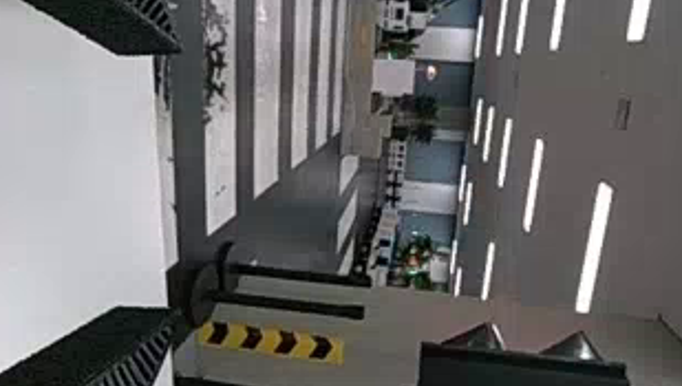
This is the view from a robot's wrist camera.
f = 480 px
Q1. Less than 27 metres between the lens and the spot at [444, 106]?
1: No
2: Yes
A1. 2

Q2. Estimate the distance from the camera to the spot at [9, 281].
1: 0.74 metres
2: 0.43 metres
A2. 2

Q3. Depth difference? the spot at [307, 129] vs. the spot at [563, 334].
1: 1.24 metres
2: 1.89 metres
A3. 2

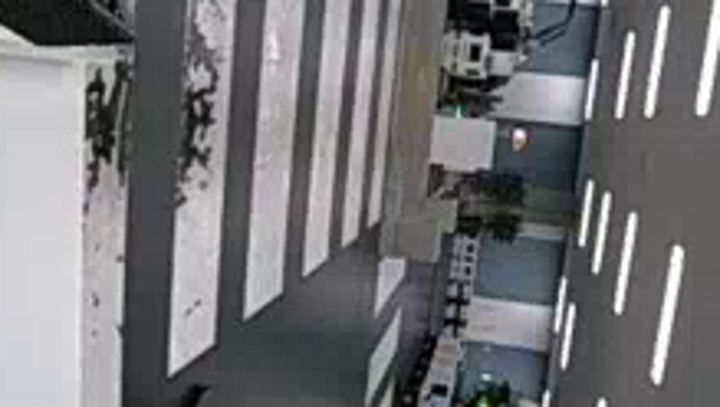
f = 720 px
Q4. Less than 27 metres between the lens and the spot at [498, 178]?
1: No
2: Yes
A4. 2

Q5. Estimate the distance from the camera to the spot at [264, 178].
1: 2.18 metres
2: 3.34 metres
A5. 2

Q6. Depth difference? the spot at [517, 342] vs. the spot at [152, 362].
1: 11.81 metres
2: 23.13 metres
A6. 1

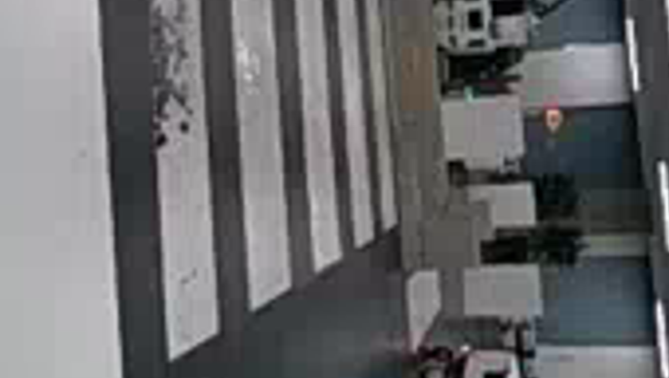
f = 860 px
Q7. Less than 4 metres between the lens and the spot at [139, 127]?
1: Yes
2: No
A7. 1

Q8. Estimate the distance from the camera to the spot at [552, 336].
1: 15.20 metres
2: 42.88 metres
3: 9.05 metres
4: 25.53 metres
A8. 1

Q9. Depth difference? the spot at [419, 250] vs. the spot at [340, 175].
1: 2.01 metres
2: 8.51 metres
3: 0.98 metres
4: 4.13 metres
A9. 1

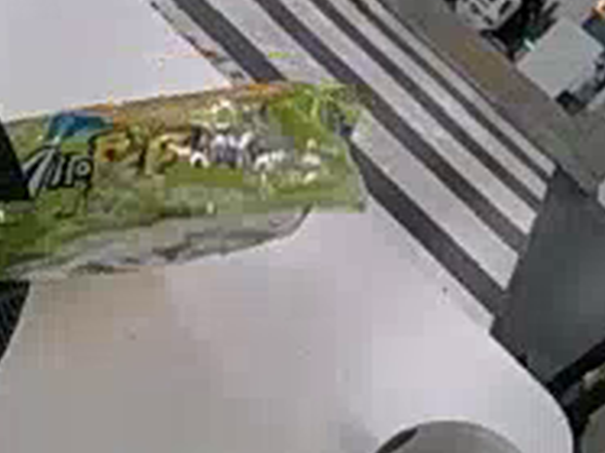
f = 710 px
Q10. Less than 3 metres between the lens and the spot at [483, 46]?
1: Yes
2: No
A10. 2

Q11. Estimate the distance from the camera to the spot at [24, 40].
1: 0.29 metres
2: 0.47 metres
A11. 2

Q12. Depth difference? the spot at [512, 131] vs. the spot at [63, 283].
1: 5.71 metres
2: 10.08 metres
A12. 1

